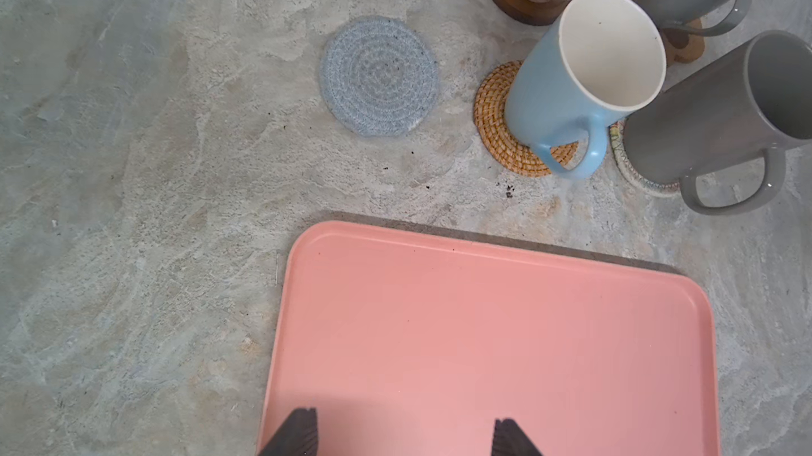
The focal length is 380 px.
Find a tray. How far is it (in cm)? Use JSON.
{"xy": [524, 319], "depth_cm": 32.6}
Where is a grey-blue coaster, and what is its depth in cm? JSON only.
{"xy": [379, 77], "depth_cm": 33.5}
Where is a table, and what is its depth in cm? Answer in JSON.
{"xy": [113, 144], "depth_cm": 29.1}
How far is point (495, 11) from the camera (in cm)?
38.1
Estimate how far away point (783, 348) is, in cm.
37.5
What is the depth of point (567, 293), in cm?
33.8
